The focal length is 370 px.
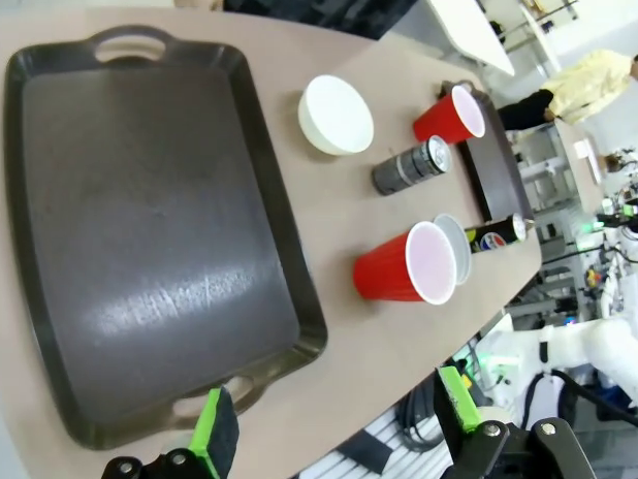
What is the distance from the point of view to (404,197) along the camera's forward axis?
62.0 centimetres

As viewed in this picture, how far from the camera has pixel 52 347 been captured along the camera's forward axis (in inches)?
10.05

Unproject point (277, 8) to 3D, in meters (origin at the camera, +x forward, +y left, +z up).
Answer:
(0.542, 0.067, 0.386)

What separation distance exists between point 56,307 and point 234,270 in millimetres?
194

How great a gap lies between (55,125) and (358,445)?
0.743m

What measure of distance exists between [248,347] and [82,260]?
0.197 meters

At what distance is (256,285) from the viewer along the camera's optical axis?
0.419m

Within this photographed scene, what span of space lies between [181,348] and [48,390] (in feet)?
0.458

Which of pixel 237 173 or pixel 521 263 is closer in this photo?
pixel 237 173

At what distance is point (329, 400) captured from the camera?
451 millimetres

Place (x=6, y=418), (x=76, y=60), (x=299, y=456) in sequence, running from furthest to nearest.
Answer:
(x=299, y=456)
(x=76, y=60)
(x=6, y=418)

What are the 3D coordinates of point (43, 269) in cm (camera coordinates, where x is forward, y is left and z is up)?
(26.4, 23.9, -2.6)

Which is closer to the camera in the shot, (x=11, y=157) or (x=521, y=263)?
(x=11, y=157)

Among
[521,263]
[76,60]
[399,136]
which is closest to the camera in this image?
[76,60]

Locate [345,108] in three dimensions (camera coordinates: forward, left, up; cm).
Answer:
(50.4, -3.8, 18.3)

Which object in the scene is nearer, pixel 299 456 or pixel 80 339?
pixel 80 339

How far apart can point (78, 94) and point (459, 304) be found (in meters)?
0.684

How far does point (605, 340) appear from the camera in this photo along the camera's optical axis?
0.774 m

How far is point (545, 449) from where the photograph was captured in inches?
2.92

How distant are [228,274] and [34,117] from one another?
26.5 cm

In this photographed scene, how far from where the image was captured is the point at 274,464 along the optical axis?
1.240ft

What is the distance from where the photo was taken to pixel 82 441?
0.802 ft

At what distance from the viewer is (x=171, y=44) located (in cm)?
38.6
